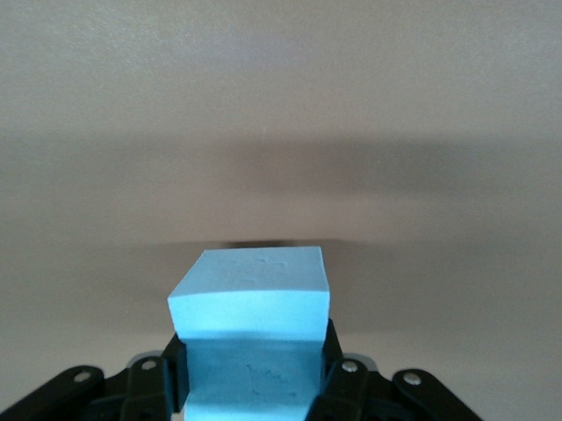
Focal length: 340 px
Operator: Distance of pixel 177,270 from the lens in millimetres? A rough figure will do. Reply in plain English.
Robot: In camera coordinates, pixel 177,270 has a depth of 208 mm.
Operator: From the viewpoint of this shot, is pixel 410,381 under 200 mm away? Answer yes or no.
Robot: yes
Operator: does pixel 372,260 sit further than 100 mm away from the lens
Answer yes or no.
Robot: yes
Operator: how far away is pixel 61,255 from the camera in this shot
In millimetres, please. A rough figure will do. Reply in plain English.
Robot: In camera coordinates, pixel 61,255 has a depth of 204 mm.
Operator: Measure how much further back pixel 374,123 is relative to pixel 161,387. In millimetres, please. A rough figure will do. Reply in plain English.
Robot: The offset in depth of pixel 374,123 relative to pixel 161,387 is 77 mm.
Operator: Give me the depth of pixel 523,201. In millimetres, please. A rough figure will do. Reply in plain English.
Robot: From the lens, pixel 523,201 is about 196 mm away.
